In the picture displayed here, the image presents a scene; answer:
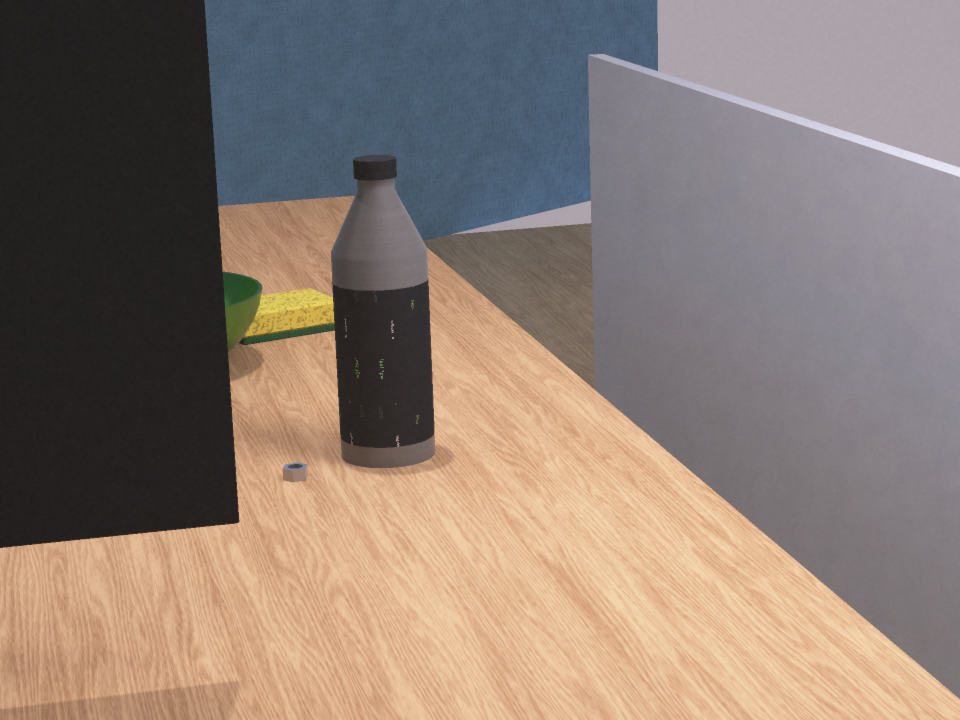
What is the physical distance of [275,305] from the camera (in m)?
1.822

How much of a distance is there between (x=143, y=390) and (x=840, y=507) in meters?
0.999

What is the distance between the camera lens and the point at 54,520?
3.500ft

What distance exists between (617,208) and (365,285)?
1.132 m

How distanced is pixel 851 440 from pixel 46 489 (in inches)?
38.86

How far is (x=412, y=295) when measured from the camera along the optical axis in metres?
1.414

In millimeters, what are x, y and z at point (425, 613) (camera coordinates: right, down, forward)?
(-31, 145, 1167)

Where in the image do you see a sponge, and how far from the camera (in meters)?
(291, 316), 1.813 meters

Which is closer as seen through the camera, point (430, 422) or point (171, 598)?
point (171, 598)

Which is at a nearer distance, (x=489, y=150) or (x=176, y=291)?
(x=176, y=291)

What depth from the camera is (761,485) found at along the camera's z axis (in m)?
2.107

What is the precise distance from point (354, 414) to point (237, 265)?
731 mm

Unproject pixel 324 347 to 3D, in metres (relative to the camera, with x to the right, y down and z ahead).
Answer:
(-0.136, -0.011, 1.780)

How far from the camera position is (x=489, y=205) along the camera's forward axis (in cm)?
640.4

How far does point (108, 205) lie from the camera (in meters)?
1.034

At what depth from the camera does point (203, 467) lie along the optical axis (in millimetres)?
1078

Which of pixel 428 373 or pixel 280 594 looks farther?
pixel 428 373

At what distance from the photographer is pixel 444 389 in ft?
5.358
